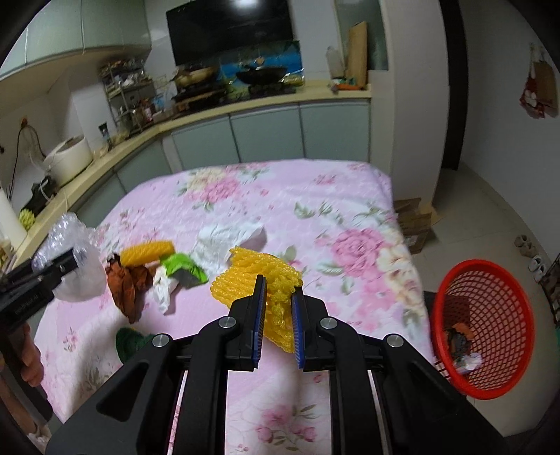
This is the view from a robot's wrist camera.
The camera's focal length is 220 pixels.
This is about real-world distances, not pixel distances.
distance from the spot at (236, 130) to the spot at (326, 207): 907 mm
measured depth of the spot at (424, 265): 943 mm
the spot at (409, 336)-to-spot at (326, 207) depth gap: 172 mm
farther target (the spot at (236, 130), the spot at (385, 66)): the spot at (236, 130)
